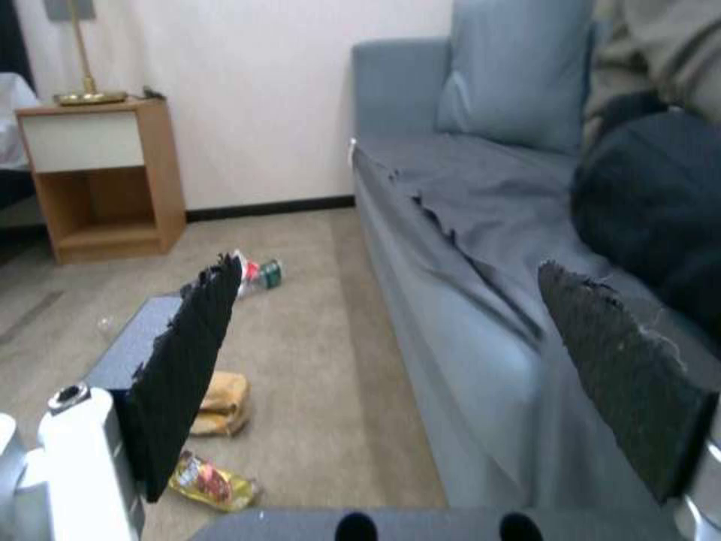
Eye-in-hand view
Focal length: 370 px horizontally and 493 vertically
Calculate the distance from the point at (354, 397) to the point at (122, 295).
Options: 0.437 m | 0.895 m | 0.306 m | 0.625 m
0.895 m
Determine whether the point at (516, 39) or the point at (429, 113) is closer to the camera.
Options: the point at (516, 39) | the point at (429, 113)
the point at (516, 39)
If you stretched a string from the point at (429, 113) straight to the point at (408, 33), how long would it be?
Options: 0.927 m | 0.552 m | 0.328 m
0.328 m
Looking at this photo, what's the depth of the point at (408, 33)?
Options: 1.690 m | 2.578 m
1.690 m
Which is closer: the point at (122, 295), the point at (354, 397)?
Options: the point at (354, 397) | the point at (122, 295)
the point at (354, 397)
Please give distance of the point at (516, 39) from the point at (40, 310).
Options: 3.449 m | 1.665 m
1.665 m
